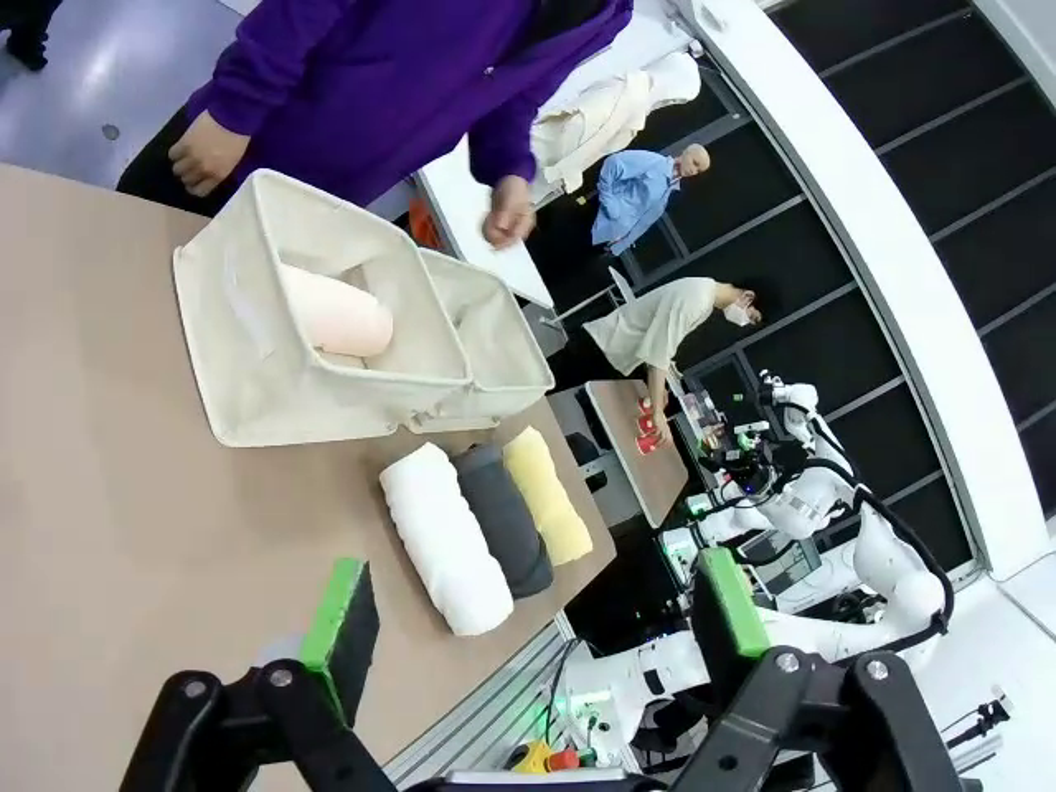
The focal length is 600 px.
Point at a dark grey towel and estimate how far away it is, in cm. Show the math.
Pixel: (497, 502)
Edge pixels: (471, 449), (537, 591)
Span in the image = √((537 − 471)² + (591 − 449)²) = 157 px
Real span ≈ 20.1 cm
Depth = focal length × real span ÷ span in the image = 600 × 20.1 ÷ 157 = 76.8 cm
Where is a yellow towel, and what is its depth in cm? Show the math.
Pixel: (525, 454)
Edge pixels: (517, 436), (575, 558)
Span in the image = √((575 − 517)² + (558 − 436)²) = 135 px
Real span ≈ 21.0 cm
Depth = focal length × real span ÷ span in the image = 600 × 21.0 ÷ 135 = 93.3 cm
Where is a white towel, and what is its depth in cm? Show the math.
Pixel: (438, 527)
Edge pixels: (406, 457), (486, 630)
Span in the image = √((486 − 406)² + (630 − 457)²) = 191 px
Real span ≈ 20.4 cm
Depth = focal length × real span ÷ span in the image = 600 × 20.4 ÷ 191 = 64.1 cm
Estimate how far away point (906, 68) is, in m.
3.442
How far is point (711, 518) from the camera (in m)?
2.086
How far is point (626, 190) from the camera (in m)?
3.027
